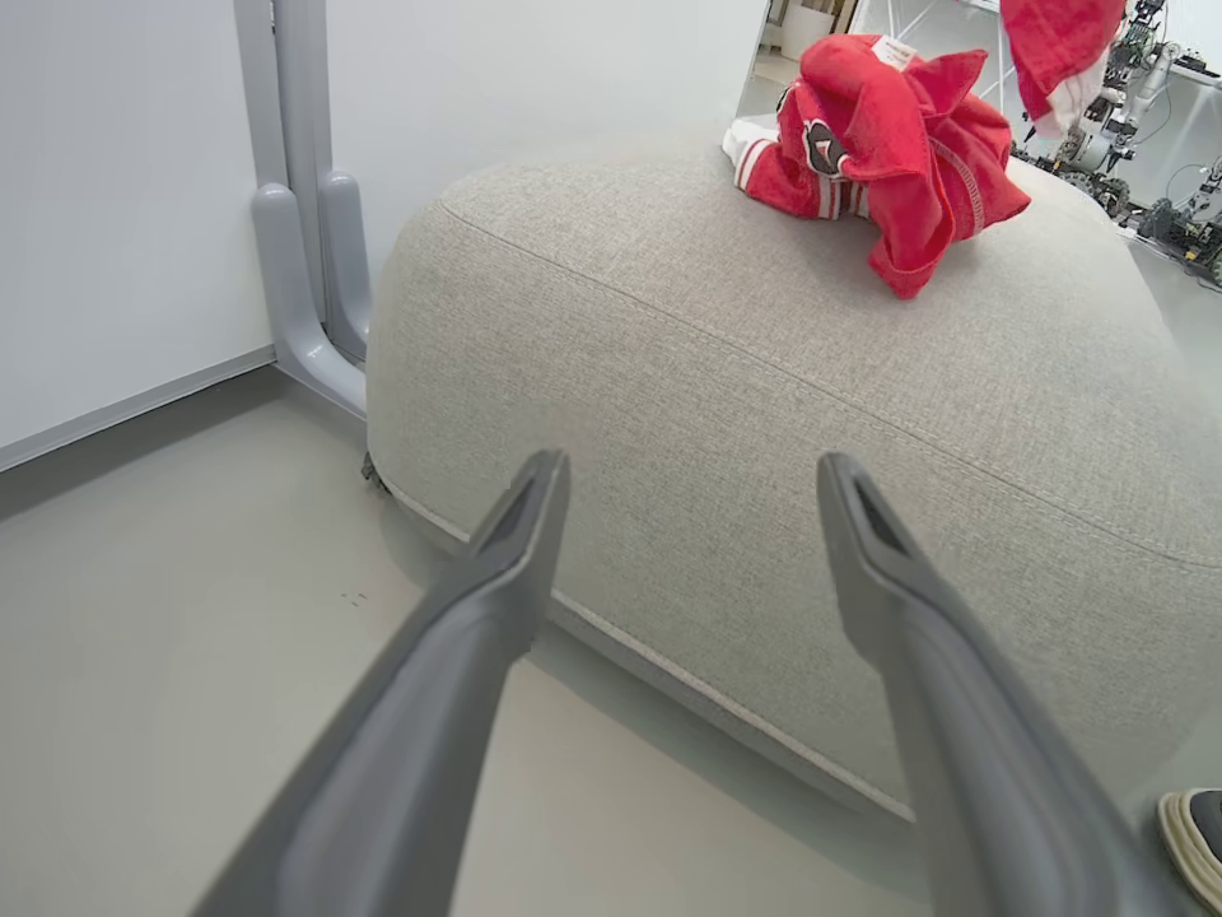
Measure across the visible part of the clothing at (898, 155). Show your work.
Actual span ~ 14.8 cm
Edges: (801, 60), (977, 233)
Span in the image = sqrt((977 - 801)**2 + (233 - 60)**2) = 247 px
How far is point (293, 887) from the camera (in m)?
0.048
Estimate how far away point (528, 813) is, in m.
0.418
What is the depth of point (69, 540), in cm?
47.6
